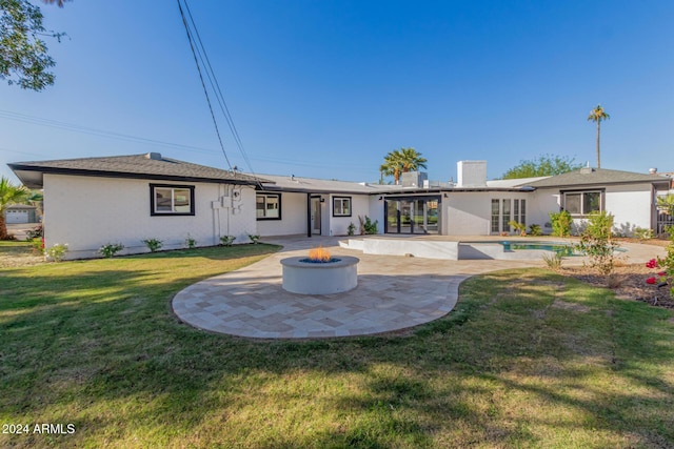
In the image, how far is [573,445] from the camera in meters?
2.01

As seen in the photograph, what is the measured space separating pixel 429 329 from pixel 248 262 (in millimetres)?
6665

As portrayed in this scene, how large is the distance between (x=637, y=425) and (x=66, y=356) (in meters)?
5.22

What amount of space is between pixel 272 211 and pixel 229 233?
15.3 ft

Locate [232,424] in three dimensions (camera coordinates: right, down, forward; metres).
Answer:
(-0.78, 1.49, 2.22)

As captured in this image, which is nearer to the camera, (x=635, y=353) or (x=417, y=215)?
(x=635, y=353)

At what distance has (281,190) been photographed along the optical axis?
15719 millimetres

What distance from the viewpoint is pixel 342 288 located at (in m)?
5.78

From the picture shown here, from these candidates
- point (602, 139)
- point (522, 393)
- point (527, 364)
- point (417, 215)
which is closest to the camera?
point (522, 393)

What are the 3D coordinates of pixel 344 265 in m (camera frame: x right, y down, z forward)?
(0.15, 0.79, 5.76)

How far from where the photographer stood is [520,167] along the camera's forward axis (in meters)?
41.1

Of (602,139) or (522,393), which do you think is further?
(602,139)

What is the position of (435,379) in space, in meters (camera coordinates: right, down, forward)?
(0.93, 1.45, 2.80)

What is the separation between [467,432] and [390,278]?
16.1 feet

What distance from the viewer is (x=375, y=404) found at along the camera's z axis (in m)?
2.44

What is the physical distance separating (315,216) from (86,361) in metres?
16.9

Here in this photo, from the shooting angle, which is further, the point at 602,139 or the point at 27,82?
the point at 602,139

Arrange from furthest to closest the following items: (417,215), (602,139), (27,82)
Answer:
1. (602,139)
2. (417,215)
3. (27,82)

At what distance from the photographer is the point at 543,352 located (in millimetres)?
3367

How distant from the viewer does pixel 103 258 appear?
1009 cm

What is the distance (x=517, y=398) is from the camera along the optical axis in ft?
8.32

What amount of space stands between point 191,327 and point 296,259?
2.68 meters

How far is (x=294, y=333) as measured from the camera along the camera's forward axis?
12.5 ft
